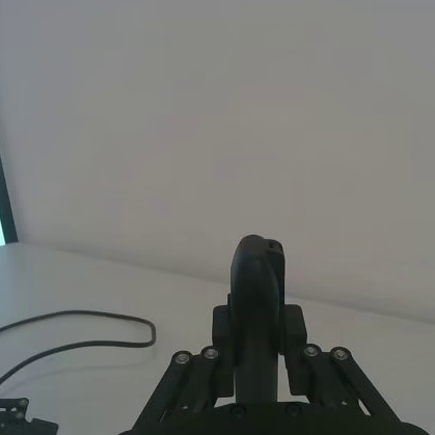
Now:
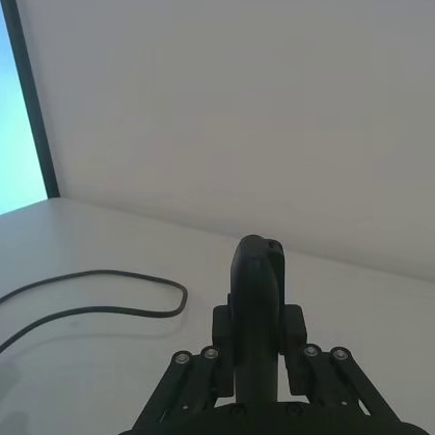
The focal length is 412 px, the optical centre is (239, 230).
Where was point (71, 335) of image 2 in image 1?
[52, 371]
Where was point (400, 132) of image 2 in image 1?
[327, 187]
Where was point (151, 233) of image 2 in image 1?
[114, 274]
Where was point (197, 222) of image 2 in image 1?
[156, 263]
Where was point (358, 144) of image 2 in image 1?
[295, 196]
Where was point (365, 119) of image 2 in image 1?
[299, 176]
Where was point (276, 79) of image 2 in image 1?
[225, 142]
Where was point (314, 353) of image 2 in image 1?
on the gripper
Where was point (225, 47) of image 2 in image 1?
[181, 114]
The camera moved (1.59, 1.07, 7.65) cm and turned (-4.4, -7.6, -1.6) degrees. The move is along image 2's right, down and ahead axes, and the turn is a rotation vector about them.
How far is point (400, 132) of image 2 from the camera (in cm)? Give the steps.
In image 1: (327, 187)
Lens distortion: small
With the camera's turn undone = (327, 187) rotated by (4.4, 7.6, 1.6) degrees = (389, 156)
Disparity in y = 156 - 132 = 24 px
Pixels from centre = 156 - 230 = -74 px
Depth = (focal length * move down - pixels from centre * move ahead) / disparity = (412 * 1.07 - (-74) * 7.65) / 24 = (440.84 - (-566.1)) / 24 = 1006.94 / 24 = 42.0 cm
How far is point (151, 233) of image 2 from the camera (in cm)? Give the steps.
In image 1: (114, 274)
Lens distortion: small
With the camera's turn undone = (114, 274) rotated by (4.4, 7.6, 1.6) degrees = (171, 239)
Disparity in x = 171 - 151 = 20 px
Pixels from centre = 171 - 239 = -68 px
Depth = (focal length * move right - pixels from centre * move ahead) / disparity = (412 * 1.59 - (-68) * 7.65) / 20 = (655.08 - (-520.2)) / 20 = 1175.28 / 20 = 58.8 cm
